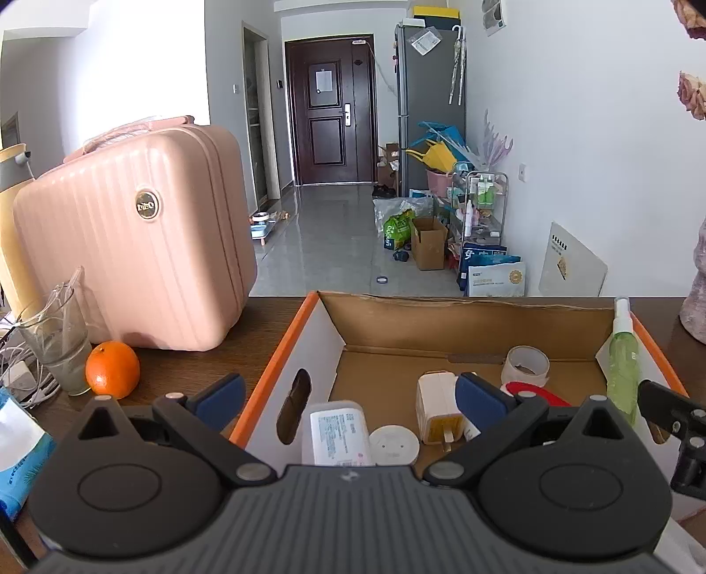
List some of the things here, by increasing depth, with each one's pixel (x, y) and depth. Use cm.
- white plastic bottle: [336, 433]; 17.7 cm
- green bottle: [624, 378]; 20.6 cm
- pink suitcase: [154, 215]; 24.1 cm
- orange fruit: [112, 368]; 25.6 cm
- tape roll: [526, 364]; 28.1 cm
- cardboard box: [372, 352]; 33.0 cm
- blue plastic package: [477, 259]; 165.4 cm
- cardboard box: [429, 235]; 200.6 cm
- gray refrigerator: [424, 82]; 224.9 cm
- cardboard box: [392, 150]; 363.3 cm
- cardboard box: [386, 176]; 380.5 cm

